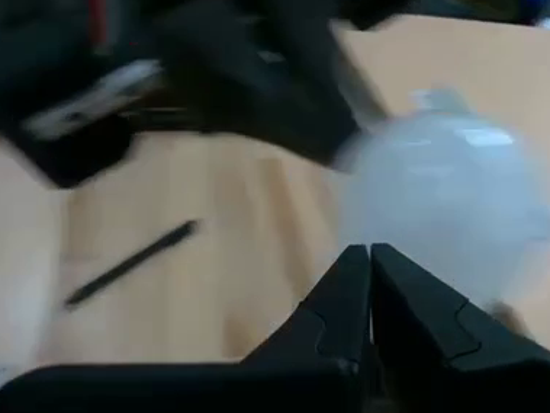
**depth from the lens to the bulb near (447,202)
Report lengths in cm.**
approximately 11.5 cm

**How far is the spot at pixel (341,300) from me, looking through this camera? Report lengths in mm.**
approximately 76 mm

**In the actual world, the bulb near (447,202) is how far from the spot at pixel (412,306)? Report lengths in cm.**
approximately 5.0 cm

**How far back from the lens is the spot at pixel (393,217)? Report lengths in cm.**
approximately 11.9 cm

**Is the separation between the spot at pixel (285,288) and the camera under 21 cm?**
no

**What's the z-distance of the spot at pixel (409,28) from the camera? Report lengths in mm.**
approximately 951 mm

